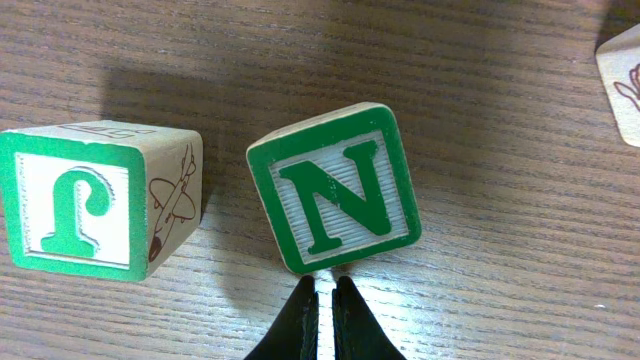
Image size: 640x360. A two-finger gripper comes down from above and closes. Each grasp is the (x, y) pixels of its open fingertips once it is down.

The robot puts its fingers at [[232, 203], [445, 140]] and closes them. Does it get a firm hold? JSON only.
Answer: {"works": true}

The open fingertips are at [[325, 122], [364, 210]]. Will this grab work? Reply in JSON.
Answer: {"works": false, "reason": "too_narrow"}

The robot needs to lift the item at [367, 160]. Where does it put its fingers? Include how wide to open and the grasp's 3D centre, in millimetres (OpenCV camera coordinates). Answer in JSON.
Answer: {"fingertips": [[243, 199], [431, 141]], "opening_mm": 53, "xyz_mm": [3, -3, 88]}

